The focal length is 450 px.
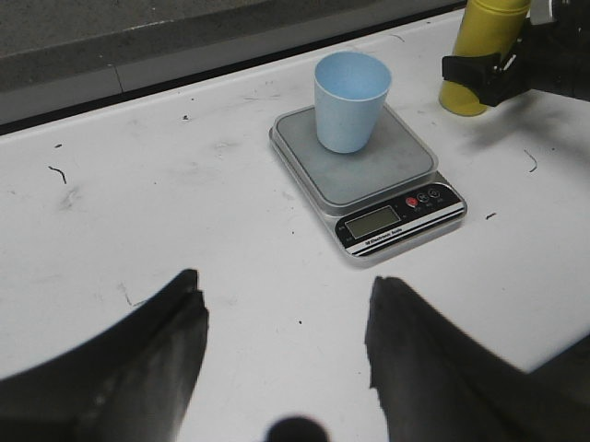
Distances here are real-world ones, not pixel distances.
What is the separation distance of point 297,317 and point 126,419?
13.46 inches

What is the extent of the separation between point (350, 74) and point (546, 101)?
0.314 metres

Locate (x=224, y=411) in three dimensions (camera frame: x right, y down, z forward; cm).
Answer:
(-5.6, 16.4, 35.5)

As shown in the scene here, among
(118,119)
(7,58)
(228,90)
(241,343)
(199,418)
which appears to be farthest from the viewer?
(228,90)

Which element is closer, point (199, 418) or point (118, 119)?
point (199, 418)

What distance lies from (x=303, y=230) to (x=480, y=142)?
0.850 ft

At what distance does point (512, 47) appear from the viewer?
0.504 m

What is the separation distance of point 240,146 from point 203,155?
0.044 metres

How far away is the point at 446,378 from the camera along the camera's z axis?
0.079 meters

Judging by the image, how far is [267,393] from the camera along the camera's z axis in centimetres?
36.5

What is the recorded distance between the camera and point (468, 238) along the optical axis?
466mm

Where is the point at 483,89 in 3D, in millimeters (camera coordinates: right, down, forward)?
(200, -118, 486)

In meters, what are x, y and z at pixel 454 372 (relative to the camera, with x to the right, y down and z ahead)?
(0.027, 0.029, 0.076)

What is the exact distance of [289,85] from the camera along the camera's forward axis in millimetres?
615

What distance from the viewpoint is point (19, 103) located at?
1.713ft

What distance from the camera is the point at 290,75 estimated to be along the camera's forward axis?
62.6 cm

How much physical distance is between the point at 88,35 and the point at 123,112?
0.324 ft

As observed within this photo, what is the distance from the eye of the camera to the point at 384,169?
0.473 m

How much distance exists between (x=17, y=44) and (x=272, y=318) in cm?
39.2

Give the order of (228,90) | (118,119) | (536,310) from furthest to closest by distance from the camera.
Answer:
(228,90), (118,119), (536,310)

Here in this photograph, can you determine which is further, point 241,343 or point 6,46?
point 6,46

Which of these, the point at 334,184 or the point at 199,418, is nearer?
the point at 199,418

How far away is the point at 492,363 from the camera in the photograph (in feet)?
0.258
